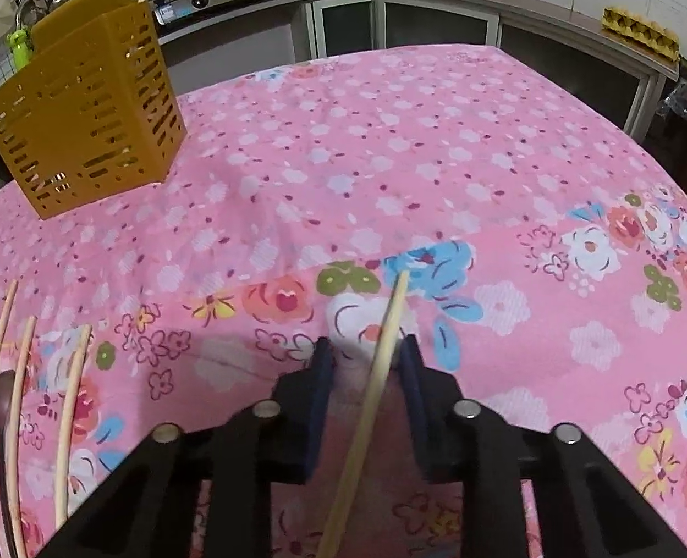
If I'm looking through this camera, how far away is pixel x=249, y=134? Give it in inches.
Pixel x=249, y=134 is at a depth of 9.0 in.

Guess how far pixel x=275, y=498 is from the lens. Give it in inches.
In this image, the depth of pixel x=275, y=498 is roughly 3.8 in.

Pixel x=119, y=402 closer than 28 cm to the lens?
Yep.

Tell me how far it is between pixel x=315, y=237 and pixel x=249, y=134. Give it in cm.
Pixel x=249, y=134 lies at a distance from pixel x=315, y=237 of about 12.4 cm.

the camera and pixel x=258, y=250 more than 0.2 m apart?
Nope.

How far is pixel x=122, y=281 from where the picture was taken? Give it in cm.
In this image, the depth of pixel x=122, y=281 is roughly 15.8 cm.

